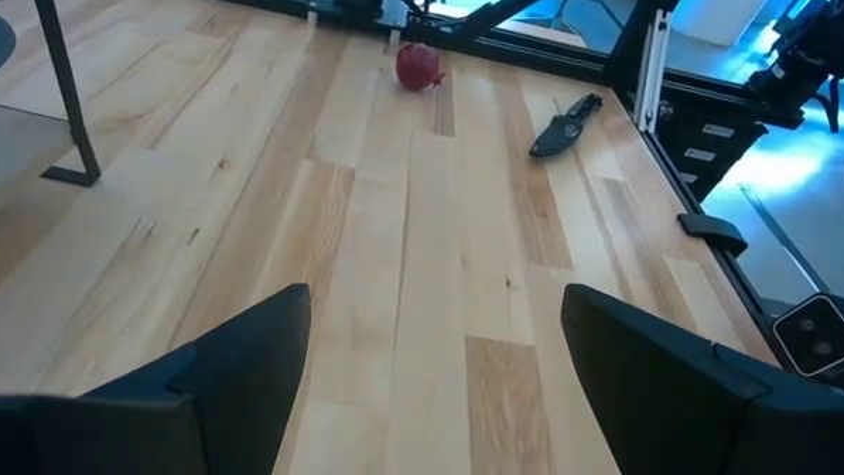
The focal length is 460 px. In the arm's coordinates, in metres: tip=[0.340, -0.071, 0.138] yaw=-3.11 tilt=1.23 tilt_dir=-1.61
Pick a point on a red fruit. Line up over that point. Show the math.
Red fruit: pixel (420, 74)
Where the gripper would land: below the image
Gap right in the image ≈ 0.028 m
Gap up in the image ≈ 0.409 m
Image right, in the arm's axes = (cos(yaw), sin(yaw)) = (cos(-3.11), sin(-3.11)) = (-1.000, -0.032)
Image up, in the arm's axes = (-sin(yaw), cos(yaw)) = (0.032, -1.000)
Move = gap right × image right + gap up × image up = 0.028 × (-1.000, -0.032) + 0.409 × (0.032, -1.000) = (-0.015, -0.410) m
Goal = tip + move = (0.340, -0.071) + (-0.015, -0.410) = (0.325, -0.481) m
Length of the move = √((-0.015)² + (-0.410)²) = 0.410 m
Lined up already (within 0.02 m)? 0.410 ≥ 0.02, so no
